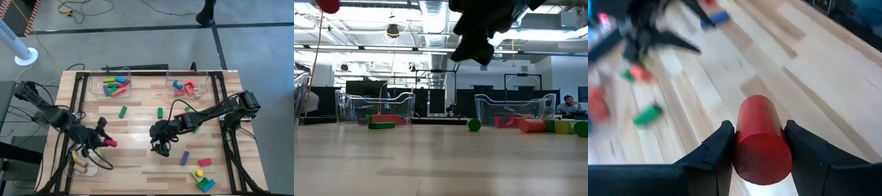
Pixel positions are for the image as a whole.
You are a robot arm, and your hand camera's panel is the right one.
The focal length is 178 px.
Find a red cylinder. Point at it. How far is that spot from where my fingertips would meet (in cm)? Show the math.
Where the fingertips would meet: at (757, 130), depth: about 11.0 cm
Red cylinder: at (760, 138), depth: about 8.3 cm
Forward = object depth - fingertip depth = 8.3 - 11.0 = -2.7 cm
Right of the fingertips: about -0.1 cm
Down from the fingertips: about -0.1 cm
Total distance = sqrt(forward^2 + right^2 + down^2) = sqrt((-2.7)^2 + (-0.1)^2 + (-0.1)^2) = 2.7 cm
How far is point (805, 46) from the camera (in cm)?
35.0
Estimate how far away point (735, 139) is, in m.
0.09
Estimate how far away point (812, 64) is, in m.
0.33
